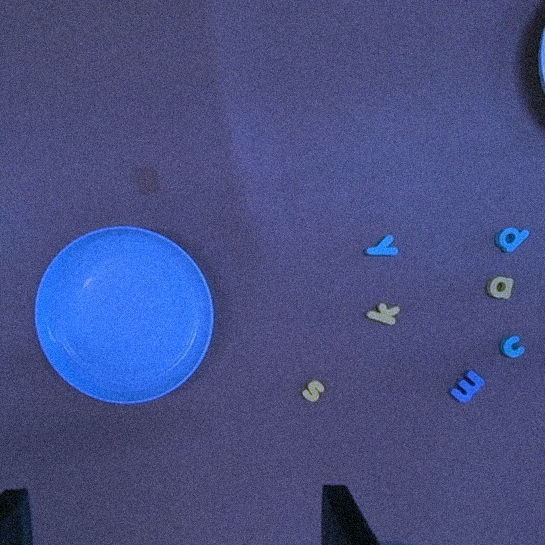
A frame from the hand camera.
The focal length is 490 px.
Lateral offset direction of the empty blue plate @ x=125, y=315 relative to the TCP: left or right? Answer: Left, I think.
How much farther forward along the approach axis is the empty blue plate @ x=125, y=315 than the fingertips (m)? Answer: Still 0.401 meters.
